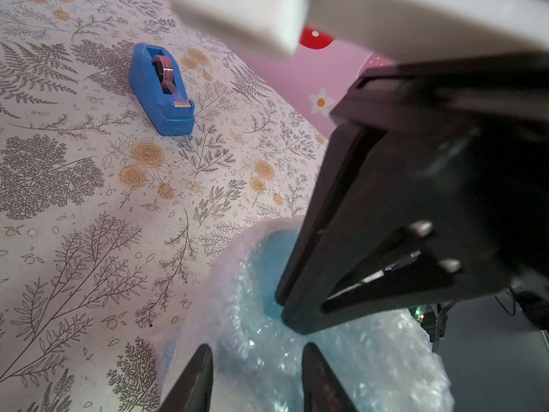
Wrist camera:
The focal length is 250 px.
Width across the darker blue tape dispenser located at (160, 92), please. A rough figure will do.
Answer:
64 millimeters.
camera to the darker blue tape dispenser located at (160, 92) distance pls
A rough figure will do.
Answer:
307 millimeters.
